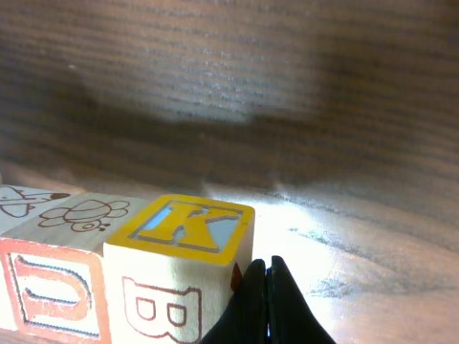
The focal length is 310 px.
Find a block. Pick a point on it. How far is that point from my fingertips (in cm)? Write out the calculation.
Where the fingertips would meet: pixel (259, 284), depth ≈ 9.5 cm
Block: pixel (179, 251), depth ≈ 7.4 cm
Forward = object depth - fingertip depth = 7.4 - 9.5 = -2.1 cm
Right of the fingertips ≈ -1.9 cm
Down from the fingertips ≈ -1.6 cm
Straight-line distance = √(forward² + right² + down²) = √((-2.1)² + (-1.9)² + (-1.6)²) = 3.3 cm
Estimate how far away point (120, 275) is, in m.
0.076
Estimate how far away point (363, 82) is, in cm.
10.7
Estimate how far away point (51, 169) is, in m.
0.140
